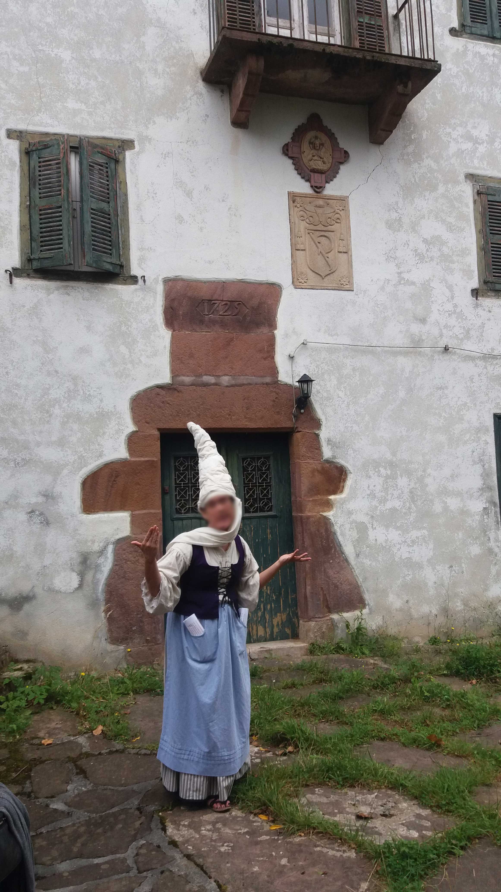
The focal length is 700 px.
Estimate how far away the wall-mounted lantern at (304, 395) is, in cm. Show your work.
Edges: (308, 375), (300, 412)
True size ≈ 34.3 cm
Size in the image = sqrt((308 - 300)^2 + (412 - 375)^2) = 38 px
Distance from the camera = focal length * true size / size in the image = 700 * 34.3 / 38 = 631.8 cm
